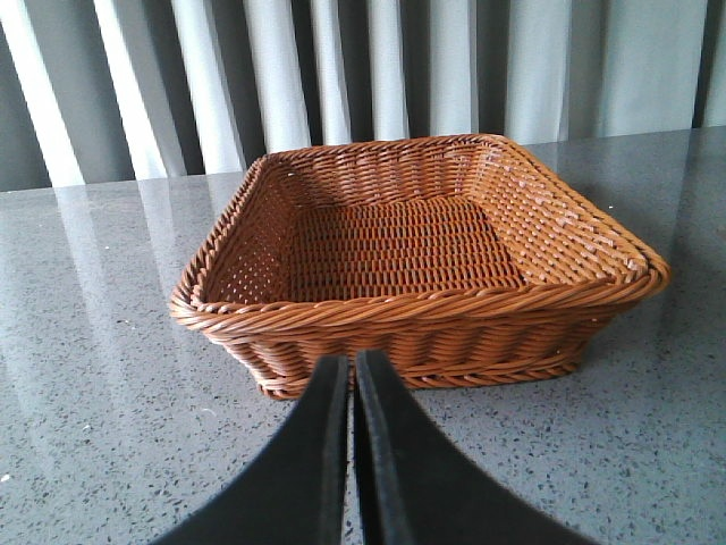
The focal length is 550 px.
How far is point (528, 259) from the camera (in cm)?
39.9
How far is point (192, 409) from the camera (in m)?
0.31
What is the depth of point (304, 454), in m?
0.07
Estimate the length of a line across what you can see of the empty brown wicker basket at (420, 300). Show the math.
Real size ≈ 24.8 cm
Edges: (181, 280), (652, 248)
Size in the image = √((652 - 181)² + (280 - 248)²) = 472 px
